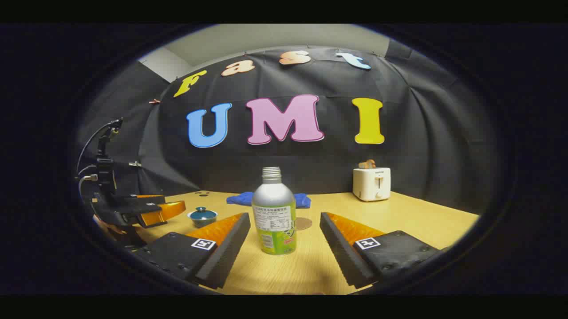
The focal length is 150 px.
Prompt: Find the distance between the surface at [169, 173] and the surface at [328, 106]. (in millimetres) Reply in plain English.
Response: They're about 986 millimetres apart.

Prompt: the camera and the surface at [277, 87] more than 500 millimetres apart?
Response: Yes

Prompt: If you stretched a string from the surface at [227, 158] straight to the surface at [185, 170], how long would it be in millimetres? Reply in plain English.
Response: I get 324 millimetres.

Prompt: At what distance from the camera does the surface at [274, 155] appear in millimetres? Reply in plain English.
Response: It's roughly 678 millimetres from the lens.

